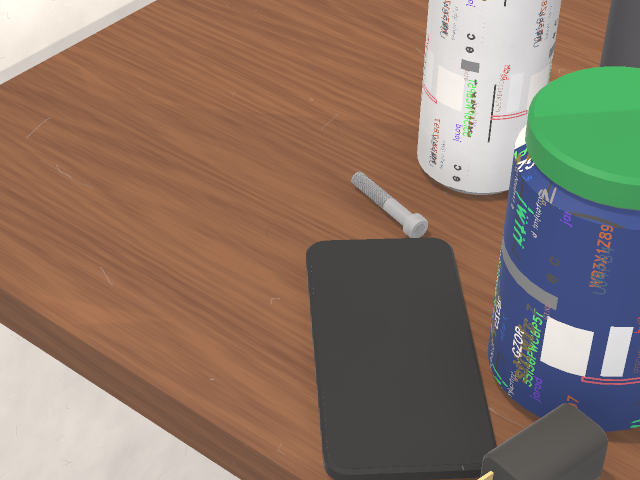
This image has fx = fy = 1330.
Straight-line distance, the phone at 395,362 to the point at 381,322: three centimetres.
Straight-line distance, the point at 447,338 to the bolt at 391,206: ten centimetres.
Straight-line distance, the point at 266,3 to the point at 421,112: twenty centimetres.
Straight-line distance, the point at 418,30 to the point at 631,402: thirty-five centimetres.
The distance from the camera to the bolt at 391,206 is sixty-eight centimetres.
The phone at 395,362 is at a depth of sixty centimetres.
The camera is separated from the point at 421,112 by seventy centimetres.
